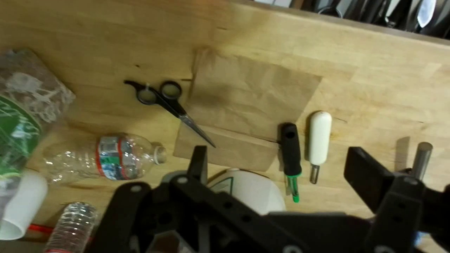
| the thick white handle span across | 3.0cm |
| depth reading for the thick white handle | 36.9cm |
